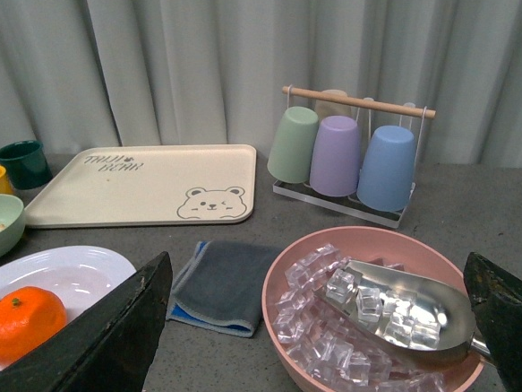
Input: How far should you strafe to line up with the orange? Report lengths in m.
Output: left by 0.262
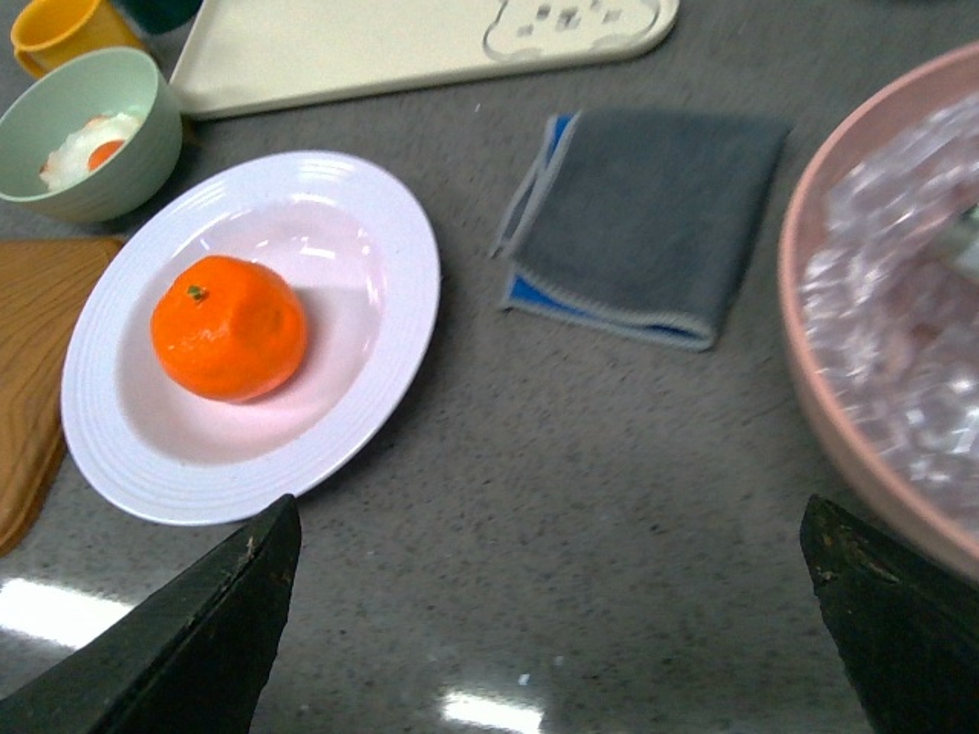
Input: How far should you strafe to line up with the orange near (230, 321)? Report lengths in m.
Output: left by 0.133
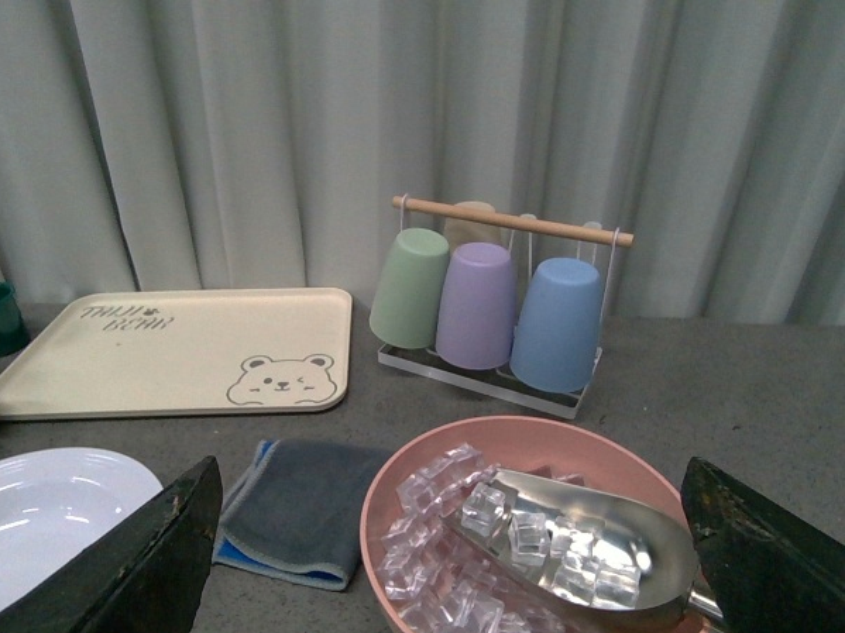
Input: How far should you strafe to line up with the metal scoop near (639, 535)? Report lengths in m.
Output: right by 0.132
